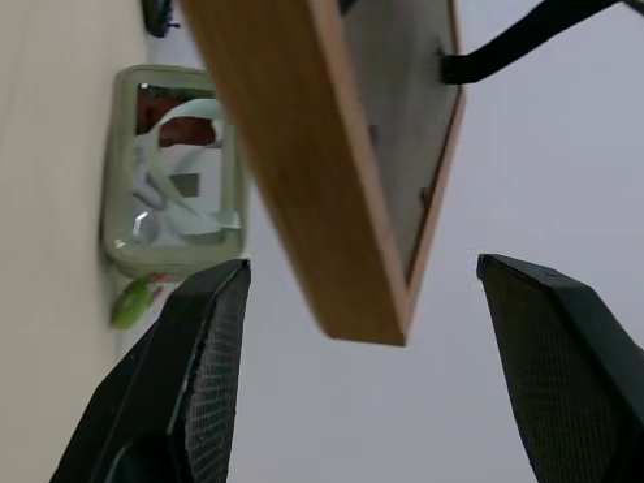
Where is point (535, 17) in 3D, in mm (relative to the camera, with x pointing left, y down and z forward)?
(-65, -69, 155)

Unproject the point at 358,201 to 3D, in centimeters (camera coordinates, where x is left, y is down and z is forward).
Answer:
(-0.8, -0.9, 11.0)

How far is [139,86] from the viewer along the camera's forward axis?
540mm

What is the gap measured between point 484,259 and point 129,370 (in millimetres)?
71

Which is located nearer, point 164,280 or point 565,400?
point 565,400

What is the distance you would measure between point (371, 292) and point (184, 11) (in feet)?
0.24

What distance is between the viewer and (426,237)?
157 mm

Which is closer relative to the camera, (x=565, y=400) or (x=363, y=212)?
(x=565, y=400)

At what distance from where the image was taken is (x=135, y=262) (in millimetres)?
493

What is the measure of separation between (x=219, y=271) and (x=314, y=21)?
0.05m

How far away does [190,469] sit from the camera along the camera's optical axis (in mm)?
61

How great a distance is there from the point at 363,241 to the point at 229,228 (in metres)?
0.43

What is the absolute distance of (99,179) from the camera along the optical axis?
49.4cm

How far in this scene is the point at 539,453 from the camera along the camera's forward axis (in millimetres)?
76

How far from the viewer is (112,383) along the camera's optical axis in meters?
0.07

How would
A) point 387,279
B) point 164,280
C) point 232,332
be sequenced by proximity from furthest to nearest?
point 164,280 → point 387,279 → point 232,332

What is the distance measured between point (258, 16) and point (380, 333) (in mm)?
82

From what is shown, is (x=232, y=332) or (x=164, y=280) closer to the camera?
(x=232, y=332)

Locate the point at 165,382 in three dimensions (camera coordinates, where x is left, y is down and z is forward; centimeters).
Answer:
(1.9, 1.7, 6.3)

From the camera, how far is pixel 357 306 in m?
0.13

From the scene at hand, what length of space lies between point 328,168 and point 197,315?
47 millimetres

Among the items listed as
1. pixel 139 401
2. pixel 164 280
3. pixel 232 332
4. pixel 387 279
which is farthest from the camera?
pixel 164 280

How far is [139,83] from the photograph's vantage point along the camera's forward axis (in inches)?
21.25
